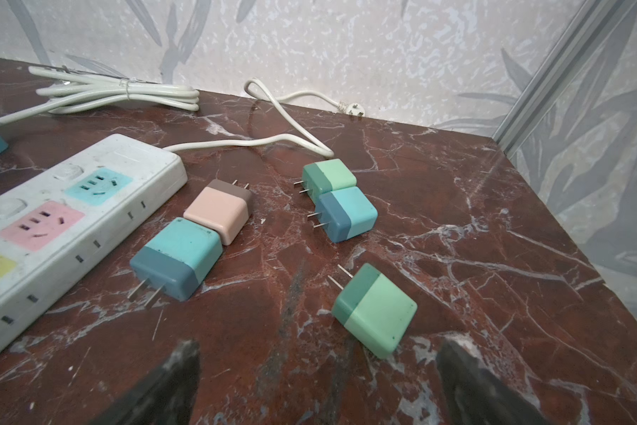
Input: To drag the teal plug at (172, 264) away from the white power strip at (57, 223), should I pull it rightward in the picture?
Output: yes
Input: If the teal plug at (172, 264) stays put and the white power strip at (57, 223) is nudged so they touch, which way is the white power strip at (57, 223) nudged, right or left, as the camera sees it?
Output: right
